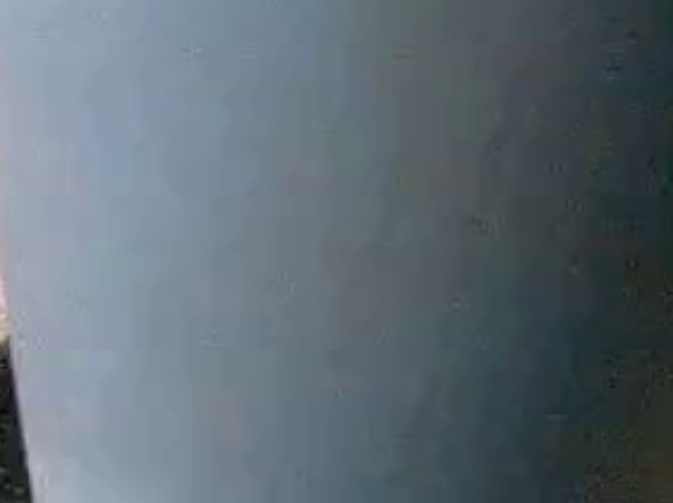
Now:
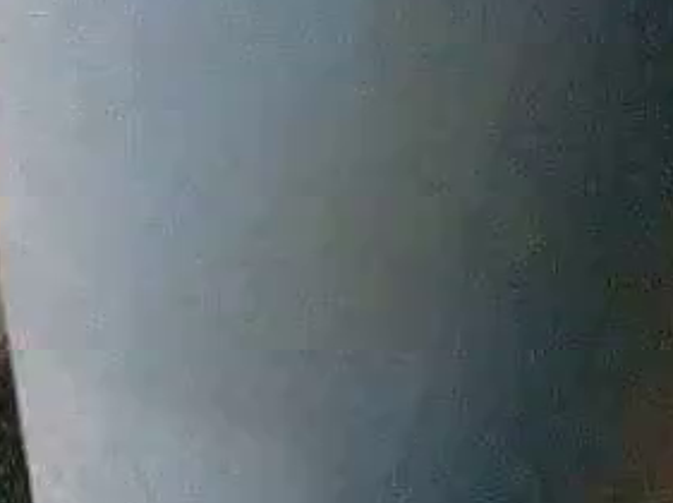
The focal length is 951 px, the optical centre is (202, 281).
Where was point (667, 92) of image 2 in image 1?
on the gripper
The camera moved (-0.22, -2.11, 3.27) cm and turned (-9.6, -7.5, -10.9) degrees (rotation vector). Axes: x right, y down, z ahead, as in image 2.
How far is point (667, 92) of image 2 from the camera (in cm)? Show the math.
Same point in image 1: it moves with the camera, so can't triangulate
Depth by eye ~ 3.9 cm
